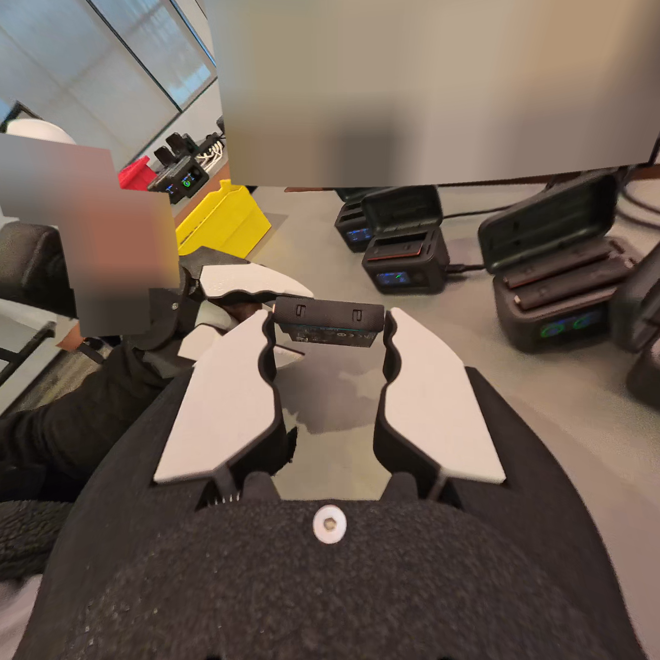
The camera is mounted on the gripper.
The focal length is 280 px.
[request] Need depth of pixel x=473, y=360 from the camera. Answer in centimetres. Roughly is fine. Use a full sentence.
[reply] From the viewpoint of this photo, pixel x=473, y=360 is 23 cm away.
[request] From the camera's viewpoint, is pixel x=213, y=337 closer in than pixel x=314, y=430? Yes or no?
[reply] Yes.
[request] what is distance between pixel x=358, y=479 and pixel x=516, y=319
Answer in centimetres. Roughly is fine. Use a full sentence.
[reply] In the real scene, pixel x=358, y=479 and pixel x=516, y=319 are separated by 17 cm, point to point.
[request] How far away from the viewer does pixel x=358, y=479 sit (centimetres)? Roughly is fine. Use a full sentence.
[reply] The distance between the camera and pixel x=358, y=479 comes out to 23 cm.
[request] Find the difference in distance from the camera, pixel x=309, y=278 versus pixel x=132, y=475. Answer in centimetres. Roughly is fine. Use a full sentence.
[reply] Depth-wise, pixel x=309, y=278 exceeds pixel x=132, y=475 by 35 cm.
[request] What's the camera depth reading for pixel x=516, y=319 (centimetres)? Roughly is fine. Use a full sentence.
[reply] Seen from the camera, pixel x=516, y=319 lies at a depth of 18 cm.
